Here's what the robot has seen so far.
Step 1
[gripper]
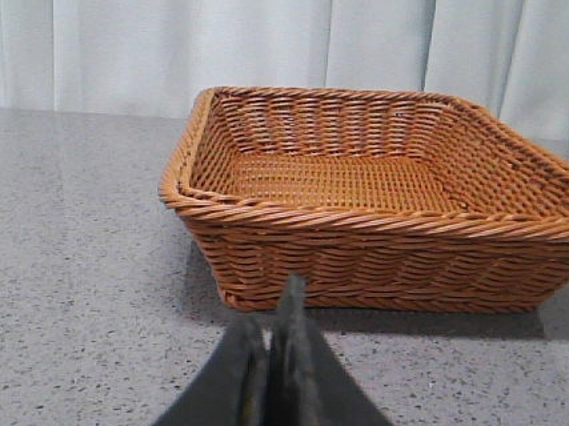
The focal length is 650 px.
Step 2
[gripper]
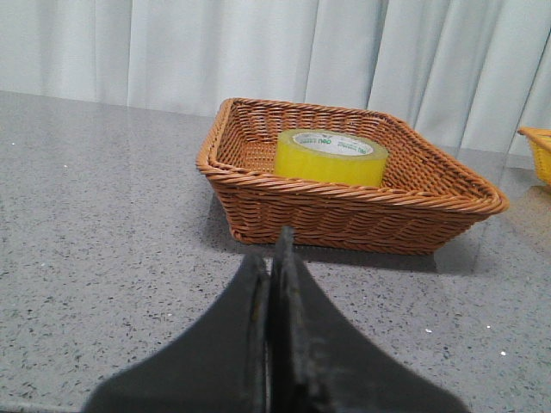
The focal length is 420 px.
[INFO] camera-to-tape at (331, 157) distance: 14.9 in
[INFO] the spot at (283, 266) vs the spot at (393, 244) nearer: The spot at (283, 266)
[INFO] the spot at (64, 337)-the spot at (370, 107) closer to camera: The spot at (64, 337)
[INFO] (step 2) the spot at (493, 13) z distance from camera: 28.8 in
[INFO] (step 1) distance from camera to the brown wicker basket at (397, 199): 19.6 in
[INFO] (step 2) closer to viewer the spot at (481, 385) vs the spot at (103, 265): The spot at (481, 385)
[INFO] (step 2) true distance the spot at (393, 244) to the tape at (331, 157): 3.7 in
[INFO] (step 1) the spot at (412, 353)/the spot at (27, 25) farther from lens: The spot at (27, 25)
